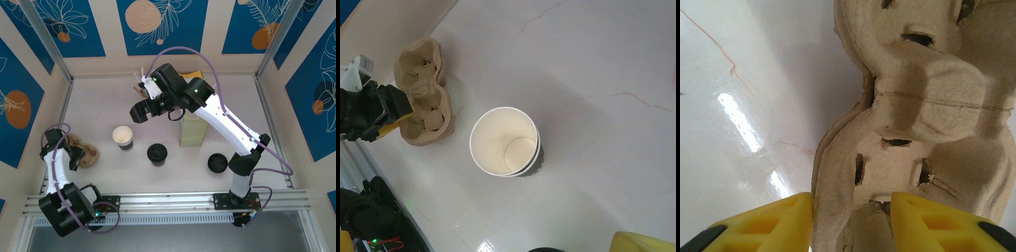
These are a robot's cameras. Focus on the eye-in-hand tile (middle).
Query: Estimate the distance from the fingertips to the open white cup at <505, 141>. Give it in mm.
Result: around 328 millimeters
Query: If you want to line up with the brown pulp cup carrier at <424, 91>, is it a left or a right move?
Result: left
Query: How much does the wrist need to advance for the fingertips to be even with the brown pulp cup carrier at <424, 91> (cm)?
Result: around 42.0 centimeters
